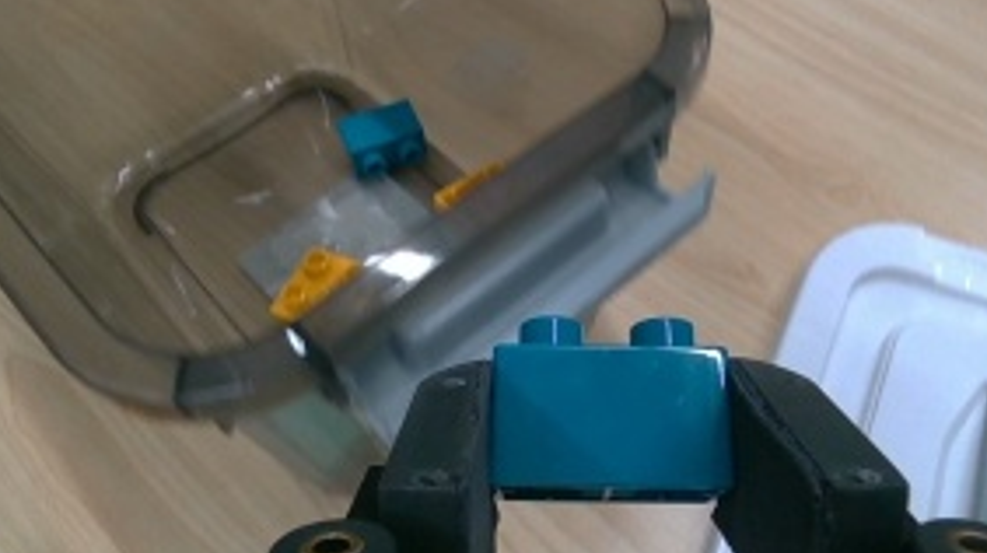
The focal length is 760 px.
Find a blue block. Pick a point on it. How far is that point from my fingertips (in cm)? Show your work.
Where the fingertips would meet: at (607, 422), depth ≈ 11.2 cm
Blue block: at (607, 411), depth ≈ 9.6 cm
Forward = object depth − fingertip depth = 9.6 − 11.2 = -1.6 cm
Right of the fingertips ≈ -0.1 cm
Down from the fingertips ≈ -0.2 cm
Total distance = √(forward² + right² + down²) = √((-1.6)² + (-0.1)² + (-0.2)²) = 1.6 cm
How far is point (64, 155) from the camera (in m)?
0.333
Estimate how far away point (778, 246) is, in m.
0.301
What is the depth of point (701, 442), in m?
0.095
